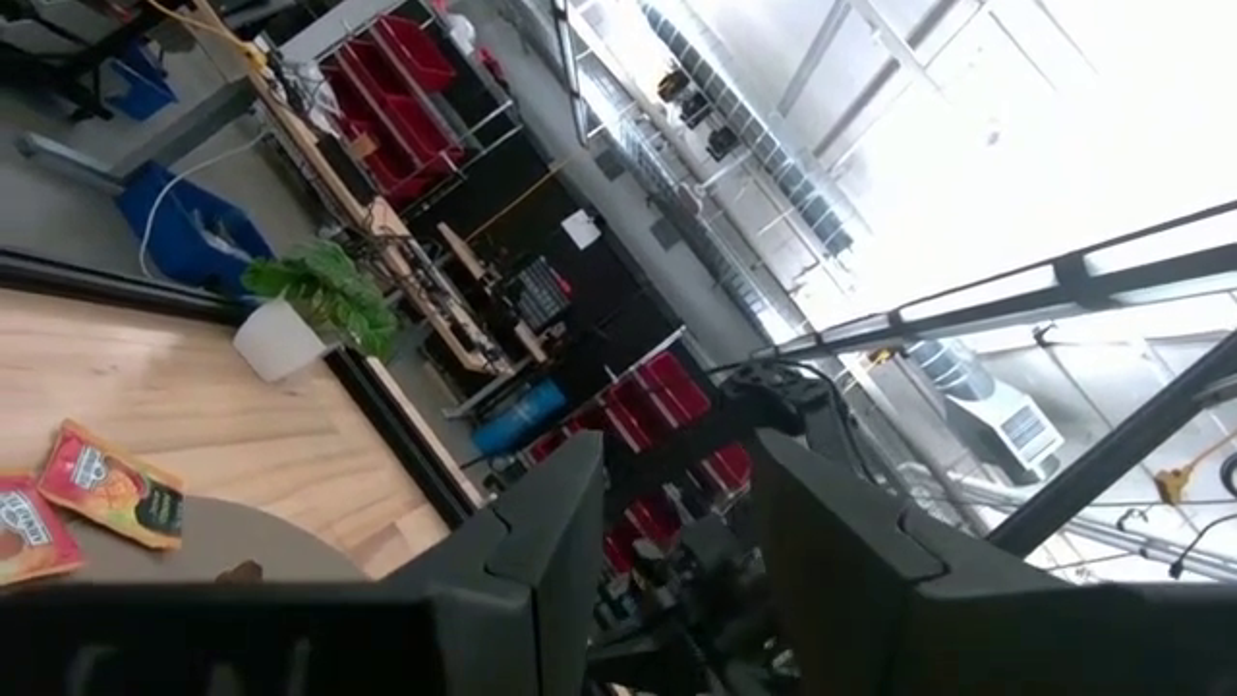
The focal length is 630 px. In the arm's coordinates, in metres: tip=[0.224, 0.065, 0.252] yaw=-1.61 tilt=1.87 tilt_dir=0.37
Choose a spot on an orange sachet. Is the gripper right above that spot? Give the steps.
Orange sachet: pixel (101, 482)
Spot straight below the gripper: below the picture
Error right in the picture ≈ -0.168 m
Error up in the picture ≈ 0.236 m
Picture right, in the arm's axes = (cos(yaw), sin(yaw)) = (cos(-1.61), sin(-1.61)) = (-0.039, -0.999)
Picture up, in the arm's axes = (-sin(yaw), cos(yaw)) = (0.999, -0.039)
Move = error right · picture right + error up · picture up = -0.168 · (-0.039, -0.999) + 0.236 · (0.999, -0.039) = (0.242, 0.159) m
Goal = tip + move = (0.224, 0.065) + (0.242, 0.159) = (0.466, 0.224) m
Length of the move = √(0.242² + 0.159²) = 0.290 m
Lined up (within 0.02 m)? 0.290 ≥ 0.02, so no
